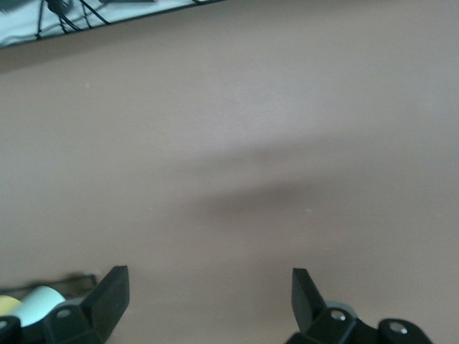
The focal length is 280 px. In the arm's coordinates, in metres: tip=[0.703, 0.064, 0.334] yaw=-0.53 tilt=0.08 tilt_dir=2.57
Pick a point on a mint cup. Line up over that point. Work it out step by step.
Mint cup: at (36, 302)
Spot straight below the gripper: (238, 185)
Gap right in the picture ≈ -0.317 m
Gap up in the picture ≈ -0.173 m
Picture right, in the arm's axes = (cos(yaw), sin(yaw)) = (cos(-0.53), sin(-0.53)) = (0.863, -0.506)
Picture up, in the arm's axes = (-sin(yaw), cos(yaw)) = (0.506, 0.863)
Move = gap right × picture right + gap up × picture up = -0.317 × (0.863, -0.506) + (-0.173) × (0.506, 0.863) = (-0.361, 0.011) m
Target = tip + move = (0.703, 0.064) + (-0.361, 0.011) = (0.342, 0.075) m
Length of the move = √((-0.361)² + 0.011²) = 0.361 m
Lined up to begin with (within 0.02 m)? 0.361 ≥ 0.02, so no
